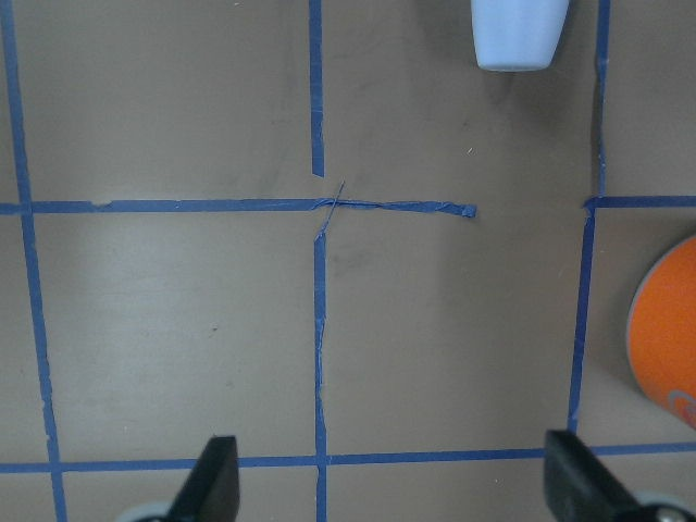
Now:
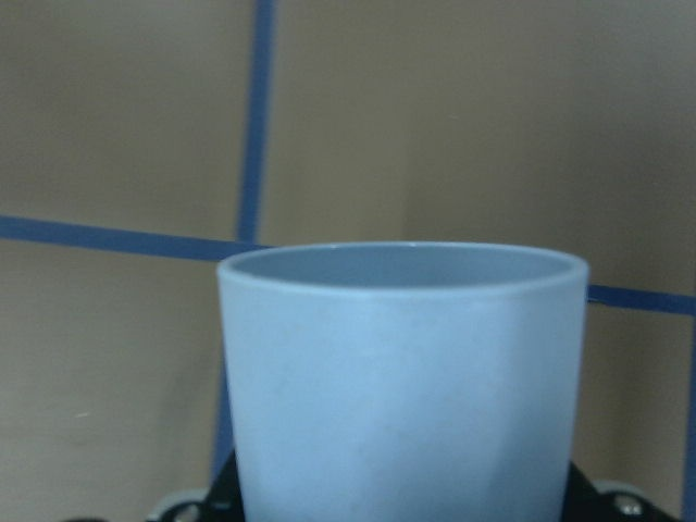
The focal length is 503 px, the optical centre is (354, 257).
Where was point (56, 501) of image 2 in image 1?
[206, 65]
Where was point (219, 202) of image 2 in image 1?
out of view
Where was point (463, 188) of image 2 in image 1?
out of view
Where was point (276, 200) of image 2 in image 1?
out of view
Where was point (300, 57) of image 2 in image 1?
out of view
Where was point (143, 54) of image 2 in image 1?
out of view
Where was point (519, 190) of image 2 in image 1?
out of view
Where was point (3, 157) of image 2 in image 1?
out of view
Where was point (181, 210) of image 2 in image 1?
out of view
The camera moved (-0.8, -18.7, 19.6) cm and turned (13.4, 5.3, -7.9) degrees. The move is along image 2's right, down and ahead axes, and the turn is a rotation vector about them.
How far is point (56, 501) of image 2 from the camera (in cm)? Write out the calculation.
Match in image 1: (206, 65)
Lens distortion: small
Without the rotation = (206, 65) rotated by (-13.4, -5.3, 7.9) degrees = (184, 166)
Parallax in y = 166 - 501 = -335 px
Pixels from centre = 166 - 257 = -91 px
Depth = (focal length · move down - pixels from centre · move ahead) / parallax = (503 · (-18.7) - (-91) · 19.6) / (-335) = (-9406.1 - (-1783.6)) / (-335) = -7622.5 / (-335) = 22.8 cm
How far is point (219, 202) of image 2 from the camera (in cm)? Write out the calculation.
Match in image 1: out of view, so can't triangulate
Depth ≈ 24.0 cm
